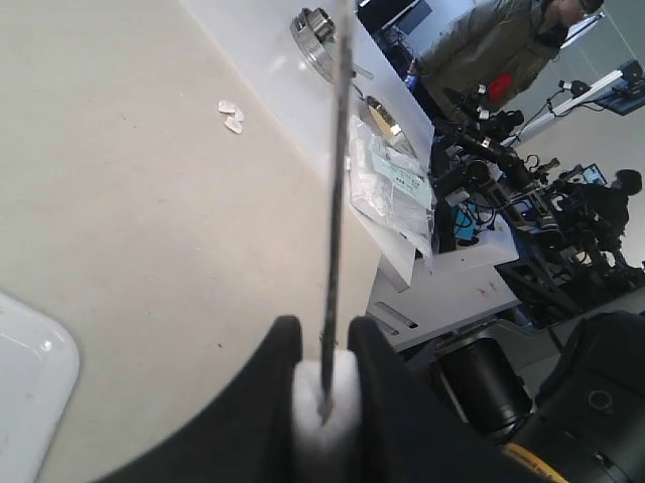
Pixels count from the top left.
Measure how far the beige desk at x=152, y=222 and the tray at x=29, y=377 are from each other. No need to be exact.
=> 8 inches
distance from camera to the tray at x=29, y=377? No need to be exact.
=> 12 inches
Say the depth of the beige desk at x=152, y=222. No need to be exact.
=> 19 inches
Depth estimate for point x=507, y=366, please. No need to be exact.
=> 18 inches
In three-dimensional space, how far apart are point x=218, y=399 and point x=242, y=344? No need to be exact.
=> 16 inches
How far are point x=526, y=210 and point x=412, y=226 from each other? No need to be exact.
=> 26 inches
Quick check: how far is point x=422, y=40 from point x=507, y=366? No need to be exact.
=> 224 inches
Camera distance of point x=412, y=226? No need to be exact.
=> 38 inches
